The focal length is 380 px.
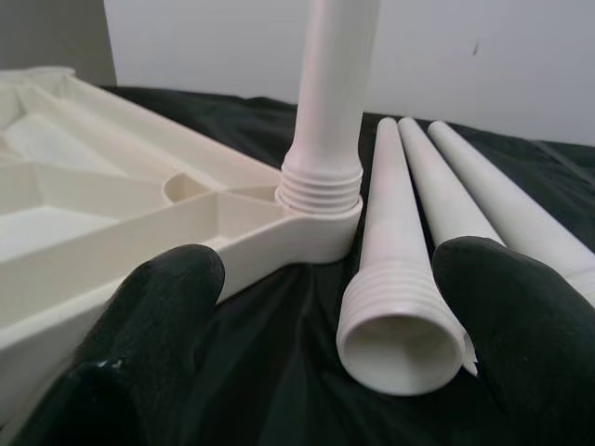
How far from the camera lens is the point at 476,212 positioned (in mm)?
222

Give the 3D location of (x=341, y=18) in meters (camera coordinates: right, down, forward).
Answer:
(0.018, -0.079, 0.147)

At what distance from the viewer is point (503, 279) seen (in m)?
0.074

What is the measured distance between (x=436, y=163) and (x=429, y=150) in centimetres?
3.5

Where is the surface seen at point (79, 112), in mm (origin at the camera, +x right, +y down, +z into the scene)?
(-203, -99, 348)

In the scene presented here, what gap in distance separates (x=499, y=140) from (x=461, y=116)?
0.192ft

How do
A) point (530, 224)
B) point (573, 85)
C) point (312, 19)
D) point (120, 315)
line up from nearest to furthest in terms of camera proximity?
point (120, 315)
point (312, 19)
point (530, 224)
point (573, 85)

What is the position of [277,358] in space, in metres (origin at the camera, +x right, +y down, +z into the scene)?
(-0.008, 0.055, 0.146)

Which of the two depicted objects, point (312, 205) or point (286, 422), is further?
point (312, 205)

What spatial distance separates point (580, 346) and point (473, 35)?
0.507 meters

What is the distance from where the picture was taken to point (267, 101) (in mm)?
516

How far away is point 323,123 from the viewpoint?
168 mm

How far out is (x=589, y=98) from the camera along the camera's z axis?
0.463 meters

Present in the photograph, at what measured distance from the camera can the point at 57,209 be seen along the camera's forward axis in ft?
0.807

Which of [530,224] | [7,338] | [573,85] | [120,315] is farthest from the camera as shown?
[573,85]

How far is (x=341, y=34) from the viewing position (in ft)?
0.492

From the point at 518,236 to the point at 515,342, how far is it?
17.3cm

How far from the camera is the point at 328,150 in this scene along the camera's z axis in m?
0.173

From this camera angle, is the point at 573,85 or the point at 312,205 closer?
the point at 312,205

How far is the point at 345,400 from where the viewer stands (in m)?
0.130

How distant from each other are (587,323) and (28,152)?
378mm

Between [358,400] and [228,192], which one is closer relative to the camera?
[358,400]

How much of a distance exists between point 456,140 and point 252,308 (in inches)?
11.80
